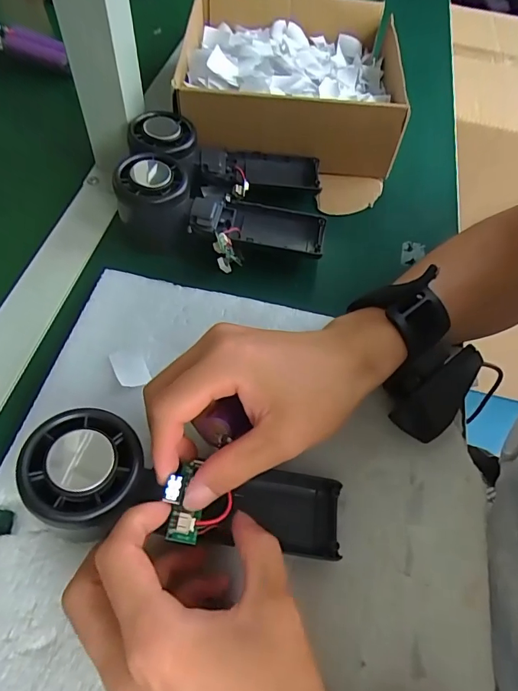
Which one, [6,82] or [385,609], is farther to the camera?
[6,82]

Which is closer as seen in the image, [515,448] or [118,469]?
[118,469]

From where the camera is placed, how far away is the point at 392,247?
0.41 m

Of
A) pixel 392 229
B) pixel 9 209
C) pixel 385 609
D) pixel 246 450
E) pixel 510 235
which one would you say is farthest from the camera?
pixel 9 209

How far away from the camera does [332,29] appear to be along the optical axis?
1.888ft

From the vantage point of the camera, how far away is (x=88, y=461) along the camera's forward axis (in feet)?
0.69

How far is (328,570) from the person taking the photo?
9.58 inches

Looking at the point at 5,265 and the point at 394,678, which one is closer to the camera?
the point at 394,678

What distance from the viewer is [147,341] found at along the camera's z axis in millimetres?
311

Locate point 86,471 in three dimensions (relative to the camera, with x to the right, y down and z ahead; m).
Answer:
(-0.080, 0.058, 0.208)

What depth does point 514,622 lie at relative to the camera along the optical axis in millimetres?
255

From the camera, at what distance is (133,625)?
166 mm

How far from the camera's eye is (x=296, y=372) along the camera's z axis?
0.22 meters

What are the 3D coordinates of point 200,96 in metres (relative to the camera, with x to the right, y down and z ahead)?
(-0.049, -0.207, 0.373)

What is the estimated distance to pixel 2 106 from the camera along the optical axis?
55.5 centimetres

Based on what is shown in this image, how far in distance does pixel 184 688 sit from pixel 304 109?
15.48 inches

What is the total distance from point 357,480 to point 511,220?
224 mm

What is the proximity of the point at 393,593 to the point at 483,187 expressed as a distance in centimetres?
58.8

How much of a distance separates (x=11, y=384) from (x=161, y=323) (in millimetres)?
106

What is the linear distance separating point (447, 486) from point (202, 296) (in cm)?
20.7

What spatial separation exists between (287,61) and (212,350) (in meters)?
0.34

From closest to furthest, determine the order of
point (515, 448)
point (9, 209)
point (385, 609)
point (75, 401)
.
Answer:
point (385, 609), point (75, 401), point (515, 448), point (9, 209)

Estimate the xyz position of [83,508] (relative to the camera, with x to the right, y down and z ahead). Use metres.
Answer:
(-0.079, 0.073, 0.202)
